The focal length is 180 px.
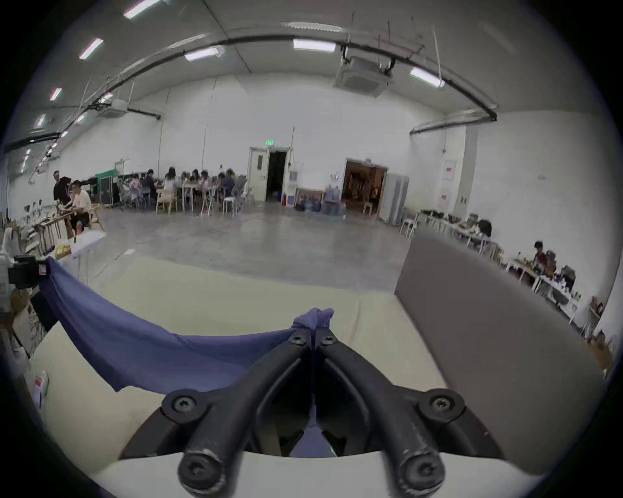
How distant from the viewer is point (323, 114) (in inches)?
213.74

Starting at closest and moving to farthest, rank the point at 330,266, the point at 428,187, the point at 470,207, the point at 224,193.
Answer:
the point at 330,266 → the point at 224,193 → the point at 470,207 → the point at 428,187

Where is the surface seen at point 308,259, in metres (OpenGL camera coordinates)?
(-0.040, -0.149, -2.702)

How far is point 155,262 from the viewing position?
106.8 cm

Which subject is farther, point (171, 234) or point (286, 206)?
point (286, 206)

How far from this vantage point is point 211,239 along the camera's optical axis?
284.6 centimetres

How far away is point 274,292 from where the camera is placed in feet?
3.34

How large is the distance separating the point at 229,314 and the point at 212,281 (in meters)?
0.32

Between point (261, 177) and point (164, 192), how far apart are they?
3.50 meters

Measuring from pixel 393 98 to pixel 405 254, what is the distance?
20.611 feet

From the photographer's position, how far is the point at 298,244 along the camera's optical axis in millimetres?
3188

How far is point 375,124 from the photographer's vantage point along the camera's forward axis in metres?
5.55

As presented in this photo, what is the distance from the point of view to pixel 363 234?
438.6cm

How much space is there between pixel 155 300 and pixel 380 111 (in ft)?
25.88

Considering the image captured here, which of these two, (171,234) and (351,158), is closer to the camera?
(171,234)

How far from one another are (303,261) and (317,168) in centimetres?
473.2

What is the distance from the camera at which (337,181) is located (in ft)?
20.88

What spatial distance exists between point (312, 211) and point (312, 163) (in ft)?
5.82

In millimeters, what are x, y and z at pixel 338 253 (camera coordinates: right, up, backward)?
(449, -77, -3063)

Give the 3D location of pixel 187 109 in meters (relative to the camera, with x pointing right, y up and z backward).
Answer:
(-4.981, 5.600, -4.855)

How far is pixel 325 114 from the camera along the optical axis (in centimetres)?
543.0

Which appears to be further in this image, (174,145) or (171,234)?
(174,145)

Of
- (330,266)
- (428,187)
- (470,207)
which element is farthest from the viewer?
(428,187)
